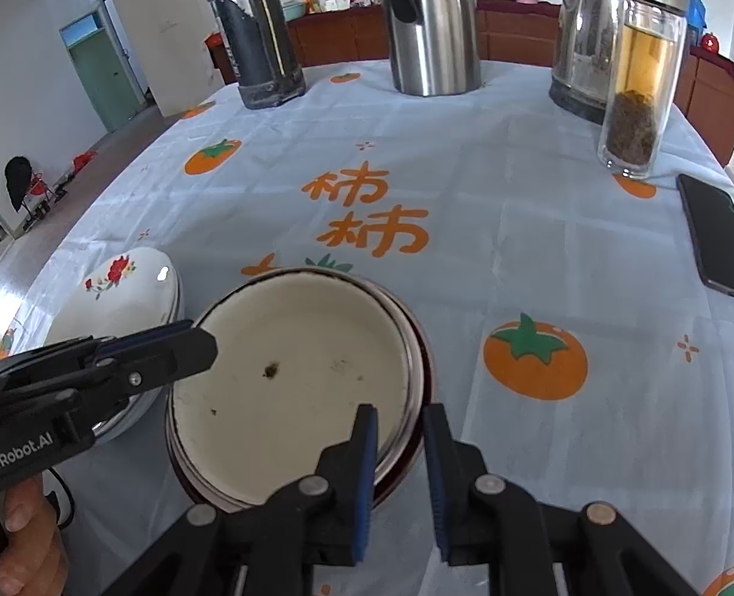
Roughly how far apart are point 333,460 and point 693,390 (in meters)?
0.220

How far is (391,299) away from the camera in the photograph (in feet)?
0.513

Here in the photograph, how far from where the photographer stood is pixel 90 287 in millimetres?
272

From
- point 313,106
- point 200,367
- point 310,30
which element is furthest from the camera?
point 310,30

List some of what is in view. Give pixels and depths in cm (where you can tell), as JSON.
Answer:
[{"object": "phone", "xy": [718, 238]}, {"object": "persimmon-print cloth", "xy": [555, 227], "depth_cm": 25.3}, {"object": "black flask", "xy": [254, 24]}, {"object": "cream bowl", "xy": [299, 368], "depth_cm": 15.8}, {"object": "glass tea bottle", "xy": [641, 77]}, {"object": "steel carafe", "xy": [433, 12], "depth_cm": 34.6}]

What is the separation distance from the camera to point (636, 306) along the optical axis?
7.77 inches

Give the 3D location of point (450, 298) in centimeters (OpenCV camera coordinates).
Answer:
(5.4, 0.0, 23.0)

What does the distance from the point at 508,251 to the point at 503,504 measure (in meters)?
0.210

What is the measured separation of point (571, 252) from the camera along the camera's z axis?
0.235 m

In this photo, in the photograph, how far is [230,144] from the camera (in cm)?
46.7

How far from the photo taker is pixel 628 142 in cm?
26.2

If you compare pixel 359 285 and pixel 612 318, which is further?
pixel 612 318

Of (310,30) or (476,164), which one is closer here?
(476,164)

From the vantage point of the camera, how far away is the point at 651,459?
0.139 metres

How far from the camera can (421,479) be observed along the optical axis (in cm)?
16.5

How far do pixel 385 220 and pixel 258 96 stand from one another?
410mm

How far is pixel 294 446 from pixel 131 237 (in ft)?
1.244

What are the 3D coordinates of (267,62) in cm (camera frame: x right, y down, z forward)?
(-16.3, -37.2, 47.5)
